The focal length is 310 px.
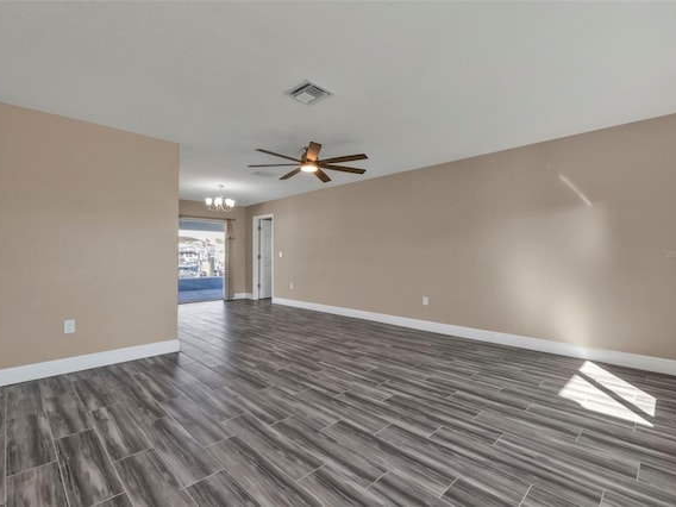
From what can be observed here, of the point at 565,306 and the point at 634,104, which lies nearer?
the point at 634,104

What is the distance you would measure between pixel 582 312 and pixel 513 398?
179 centimetres

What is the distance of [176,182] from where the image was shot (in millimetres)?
3791

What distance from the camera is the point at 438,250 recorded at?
4.87m

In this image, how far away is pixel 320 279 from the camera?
6.66 metres

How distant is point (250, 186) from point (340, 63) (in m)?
4.31

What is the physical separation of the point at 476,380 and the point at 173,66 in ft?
12.3

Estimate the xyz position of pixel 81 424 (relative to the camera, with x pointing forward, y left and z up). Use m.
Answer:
(2.09, 1.82, -1.21)

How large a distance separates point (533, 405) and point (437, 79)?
2741mm

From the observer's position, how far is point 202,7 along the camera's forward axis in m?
1.75

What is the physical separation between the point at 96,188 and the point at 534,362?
520 cm

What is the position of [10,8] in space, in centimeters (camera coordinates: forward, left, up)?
(170, 192, 143)

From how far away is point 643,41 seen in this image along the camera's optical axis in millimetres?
2171

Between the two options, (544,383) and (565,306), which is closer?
(544,383)

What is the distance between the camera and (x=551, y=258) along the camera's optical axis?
387cm

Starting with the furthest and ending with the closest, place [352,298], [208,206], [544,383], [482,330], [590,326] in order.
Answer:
[208,206], [352,298], [482,330], [590,326], [544,383]

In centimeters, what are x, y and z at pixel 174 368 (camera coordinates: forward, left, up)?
(318, 175, -122)

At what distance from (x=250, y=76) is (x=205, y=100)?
0.63m

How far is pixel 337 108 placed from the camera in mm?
2991

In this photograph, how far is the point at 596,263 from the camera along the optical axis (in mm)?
3576

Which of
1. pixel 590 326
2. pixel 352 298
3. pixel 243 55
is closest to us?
pixel 243 55

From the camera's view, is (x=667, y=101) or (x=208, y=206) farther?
(x=208, y=206)

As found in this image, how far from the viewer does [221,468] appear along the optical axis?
5.52ft
